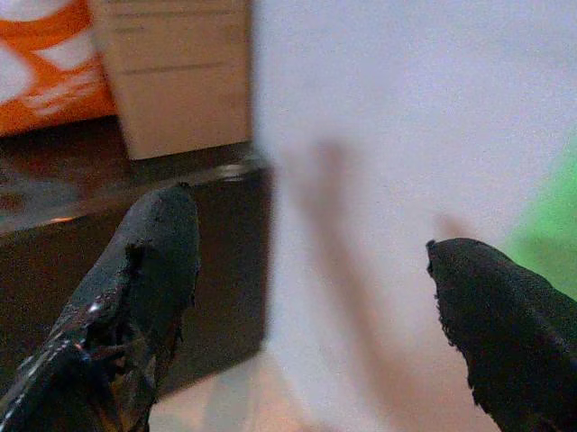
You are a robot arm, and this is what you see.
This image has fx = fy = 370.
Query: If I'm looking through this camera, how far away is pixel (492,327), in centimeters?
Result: Roughly 7.5 cm
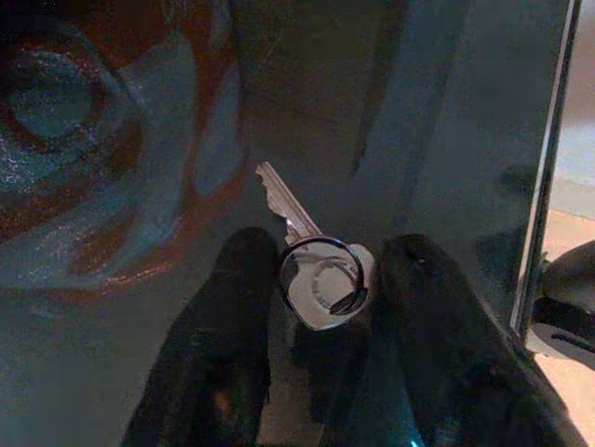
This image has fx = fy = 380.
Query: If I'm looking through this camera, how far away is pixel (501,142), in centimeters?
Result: Roughly 12.2 cm
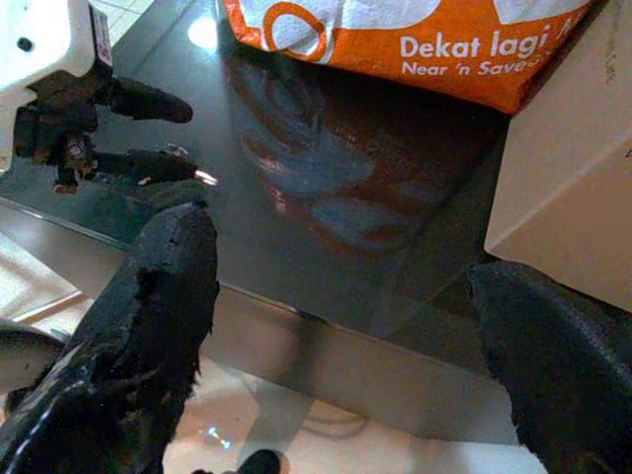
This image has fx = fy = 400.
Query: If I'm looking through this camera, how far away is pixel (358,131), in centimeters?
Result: Roughly 32.7 cm
